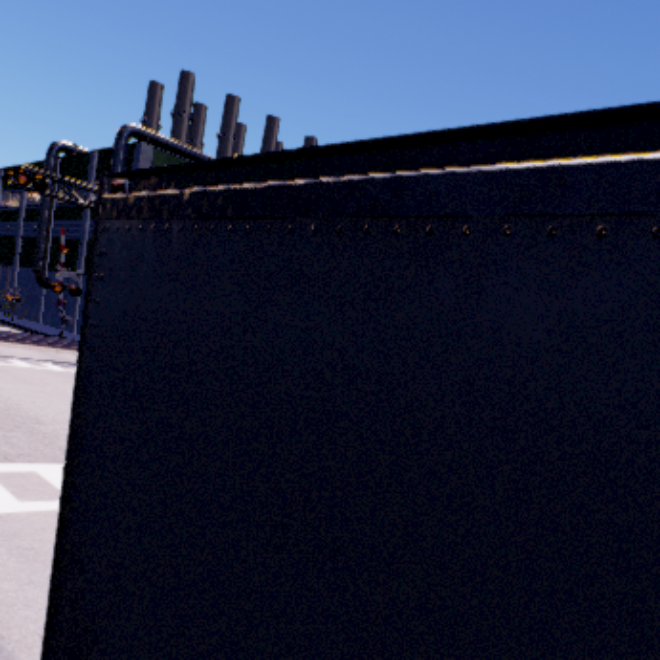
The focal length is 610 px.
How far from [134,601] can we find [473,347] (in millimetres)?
2003

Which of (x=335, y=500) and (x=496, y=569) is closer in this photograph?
(x=496, y=569)

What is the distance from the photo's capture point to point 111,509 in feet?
9.41

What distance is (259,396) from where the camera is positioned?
218cm

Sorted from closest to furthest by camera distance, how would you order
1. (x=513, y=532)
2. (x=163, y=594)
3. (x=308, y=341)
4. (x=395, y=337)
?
(x=513, y=532), (x=395, y=337), (x=308, y=341), (x=163, y=594)

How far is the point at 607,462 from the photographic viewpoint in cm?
127

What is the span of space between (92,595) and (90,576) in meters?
0.09

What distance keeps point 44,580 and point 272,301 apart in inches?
266

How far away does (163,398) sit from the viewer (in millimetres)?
2645

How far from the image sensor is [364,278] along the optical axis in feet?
6.21

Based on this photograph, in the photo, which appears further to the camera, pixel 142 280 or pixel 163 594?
pixel 142 280

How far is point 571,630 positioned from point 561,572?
0.13 meters

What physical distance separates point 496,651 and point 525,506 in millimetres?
369

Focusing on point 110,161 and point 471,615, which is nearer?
point 471,615

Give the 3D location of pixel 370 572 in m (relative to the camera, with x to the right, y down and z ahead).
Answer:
(0.12, 0.71, 1.69)

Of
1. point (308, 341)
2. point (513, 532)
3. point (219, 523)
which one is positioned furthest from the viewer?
point (219, 523)

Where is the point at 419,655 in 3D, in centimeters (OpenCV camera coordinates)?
(24, 88, 152)

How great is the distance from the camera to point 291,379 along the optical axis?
2.06 metres

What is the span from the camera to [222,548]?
2.21 meters

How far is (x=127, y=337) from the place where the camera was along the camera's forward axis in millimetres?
2947

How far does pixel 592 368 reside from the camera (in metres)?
1.34

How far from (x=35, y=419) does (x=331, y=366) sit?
55.3ft

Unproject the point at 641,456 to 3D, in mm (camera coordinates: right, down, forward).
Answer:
(653, 264, 1226)
